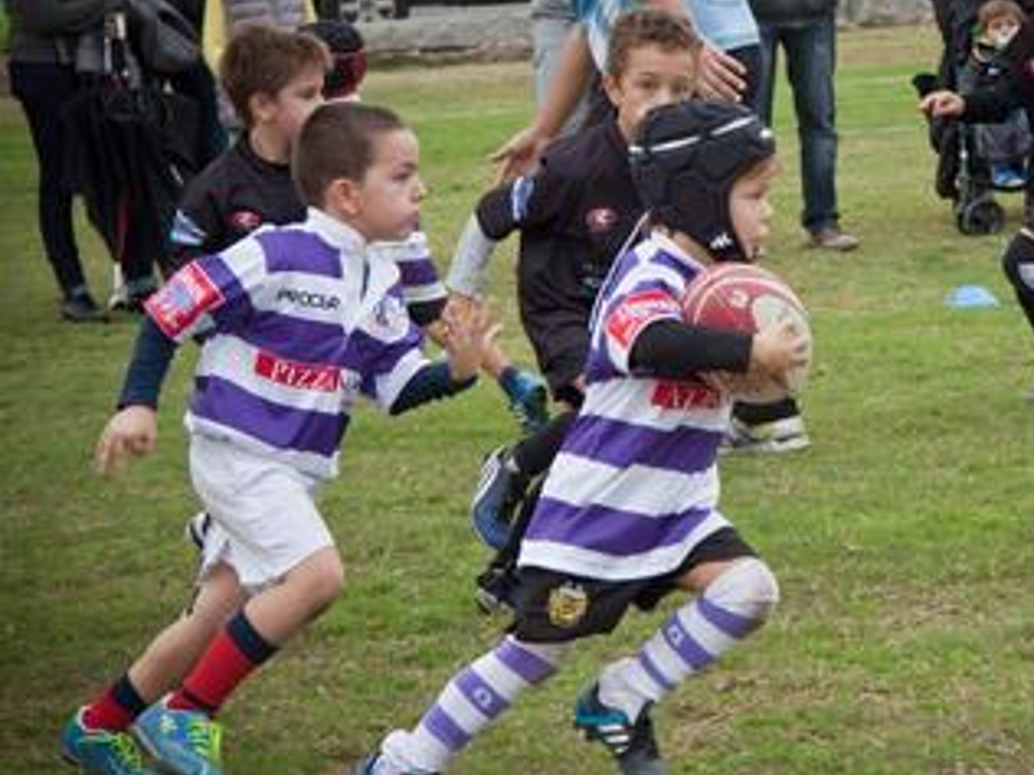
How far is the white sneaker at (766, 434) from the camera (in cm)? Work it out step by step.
Edges: (724, 440), (808, 434)
Actual span across the line of sight ≈ 30.4 cm
Span in pixels = √((808 - 724)² + (440 - 434)²) = 84 px
Focal length ≈ 2520 px
Depth = focal length × actual span / span in pixels = 2520 × 30.4 / 84 = 912.0 cm
